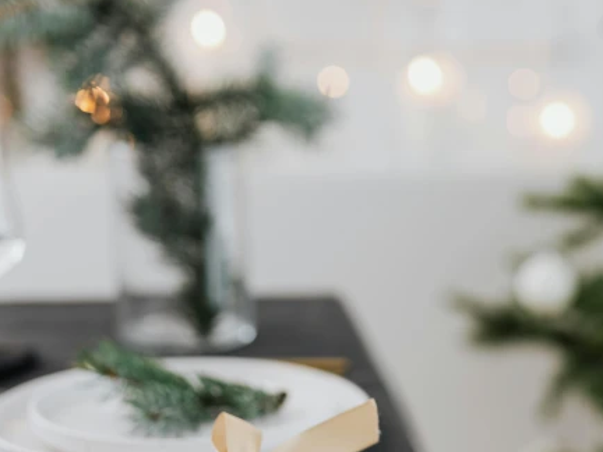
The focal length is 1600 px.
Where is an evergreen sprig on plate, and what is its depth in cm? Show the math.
Position in the image: (173, 391)
Opposite edges: (76, 363), (279, 408)
Size in the image = sqrt((279 - 76)^2 + (408 - 363)^2) = 208 px
Physical size: about 13.7 cm
Depth = focal length * physical size / size in the image = 1600 * 13.7 / 208 = 105.4 cm
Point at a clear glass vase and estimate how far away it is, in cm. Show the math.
Position in the image: (180, 250)
Opposite edges: (169, 149), (191, 350)
Size in the image = sqrt((191 - 169)^2 + (350 - 149)^2) = 202 px
Physical size: about 17.7 cm
Depth = focal length * physical size / size in the image = 1600 * 17.7 / 202 = 140.2 cm
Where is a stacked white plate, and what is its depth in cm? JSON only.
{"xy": [109, 428], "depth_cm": 104.8}
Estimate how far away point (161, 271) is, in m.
1.40
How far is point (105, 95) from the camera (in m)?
1.33
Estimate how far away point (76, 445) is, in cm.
99.8
